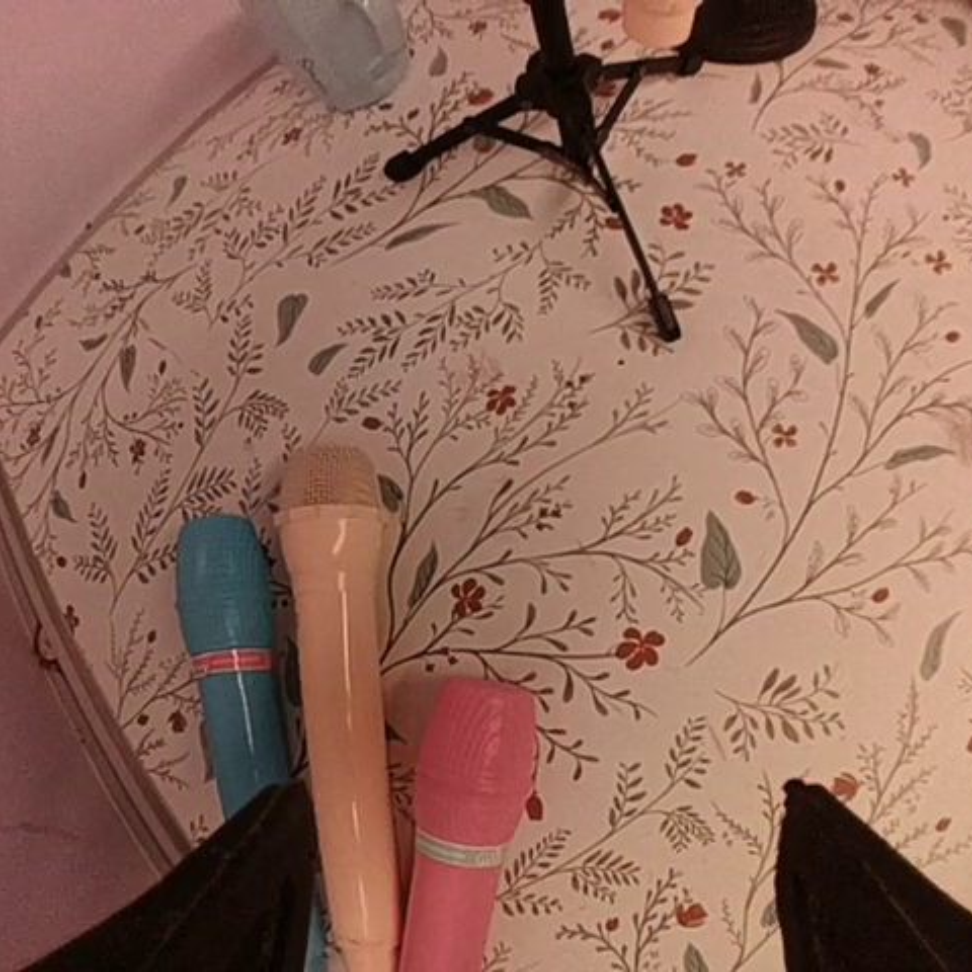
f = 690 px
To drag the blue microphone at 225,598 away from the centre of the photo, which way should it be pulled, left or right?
left
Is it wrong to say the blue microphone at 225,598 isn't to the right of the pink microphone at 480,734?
no
